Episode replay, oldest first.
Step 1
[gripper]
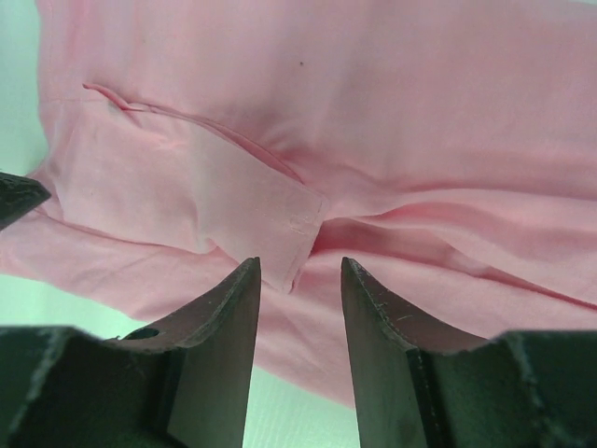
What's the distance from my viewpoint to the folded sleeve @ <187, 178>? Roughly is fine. 23 centimetres
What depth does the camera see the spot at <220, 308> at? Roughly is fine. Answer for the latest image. 10 centimetres
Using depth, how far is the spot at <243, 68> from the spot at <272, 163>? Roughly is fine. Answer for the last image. 6 centimetres
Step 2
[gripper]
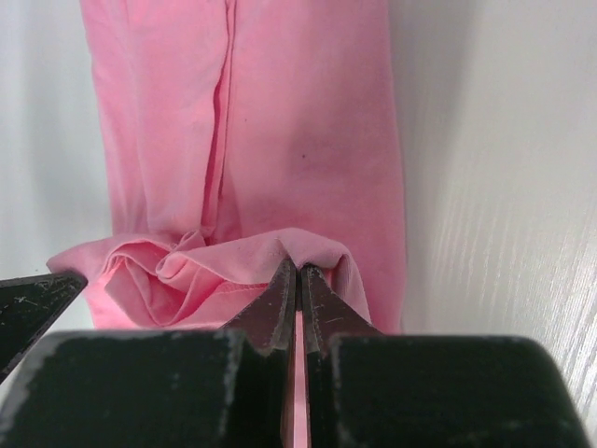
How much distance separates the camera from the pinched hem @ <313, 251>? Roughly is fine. 15 centimetres
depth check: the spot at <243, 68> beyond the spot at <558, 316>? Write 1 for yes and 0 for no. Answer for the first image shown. 1
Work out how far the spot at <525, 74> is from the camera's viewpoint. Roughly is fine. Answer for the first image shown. 17 centimetres
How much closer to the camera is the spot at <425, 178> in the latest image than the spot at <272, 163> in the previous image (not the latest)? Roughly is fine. 4 centimetres
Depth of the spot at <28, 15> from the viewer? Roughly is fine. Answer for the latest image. 33 centimetres
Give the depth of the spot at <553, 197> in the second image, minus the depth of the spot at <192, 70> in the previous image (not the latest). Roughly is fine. -8 centimetres
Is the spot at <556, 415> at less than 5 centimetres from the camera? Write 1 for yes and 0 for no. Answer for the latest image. 1
